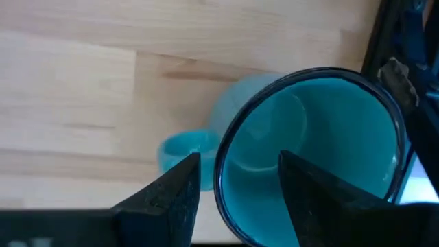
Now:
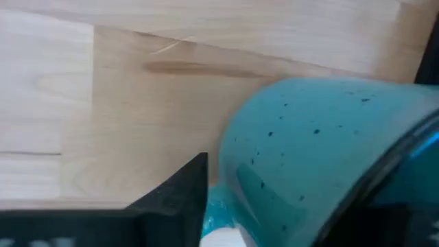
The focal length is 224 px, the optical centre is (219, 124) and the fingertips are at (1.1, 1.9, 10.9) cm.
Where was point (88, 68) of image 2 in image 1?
[130, 76]
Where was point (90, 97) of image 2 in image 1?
[131, 93]
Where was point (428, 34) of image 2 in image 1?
[365, 50]
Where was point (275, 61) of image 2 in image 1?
[247, 69]
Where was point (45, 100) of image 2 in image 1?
[104, 95]
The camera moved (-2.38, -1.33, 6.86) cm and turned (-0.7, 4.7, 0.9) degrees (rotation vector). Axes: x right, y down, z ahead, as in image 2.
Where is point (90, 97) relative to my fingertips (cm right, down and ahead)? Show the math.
In image 1: (131, 93)
Lens distortion: small, but the shift is too small to rely on once the turn is undone
Depth by eye ≈ 11.5 cm
Right of the camera = (x − centre x) × depth ÷ focal length = (90 − 219) × 11.5 ÷ 224 = -6.6 cm
Down from the camera = (y − centre y) × depth ÷ focal length = (97 − 124) × 11.5 ÷ 224 = -1.4 cm
From the fingertips = (right, down, depth) − fingertips = (-6.6, -1.4, 11.5) − (1.1, 1.9, 10.9) = (-7.7, -3.3, 0.6) cm
Between the fingers? no
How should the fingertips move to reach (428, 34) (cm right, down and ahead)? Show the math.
In image 1: (365, 50)
Lens distortion: small
Corrected for the turn = (365, 50) rotated by (0.7, -4.7, -0.9) degrees = (339, 49)
Shift in x = 339 − 428 = -89 px
Pixels from centre = 339 − 219 = 120 px
Depth = (focal length × move right − pixels from centre × move ahead) ÷ shift = (224 × (-2.38) − 120 × 6.86) ÷ (-89) = (-533.12 − 823.2) ÷ (-89) = -1356.32 ÷ (-89) = 15.2 cm
Right of the camera = (x − centre x) × depth ÷ focal length = (428 − 219) × 15.2 ÷ 224 = 14.2 cm
Down from the camera = (y − centre y) × depth ÷ focal length = (34 − 124) × 15.2 ÷ 224 = -6.1 cm
From the fingertips = (right, down, depth) − fingertips = (14.2, -6.1, 15.2) − (1.1, 1.9, 10.9) = (13.1, -8.0, 4.3) cm
Between the fingers? no
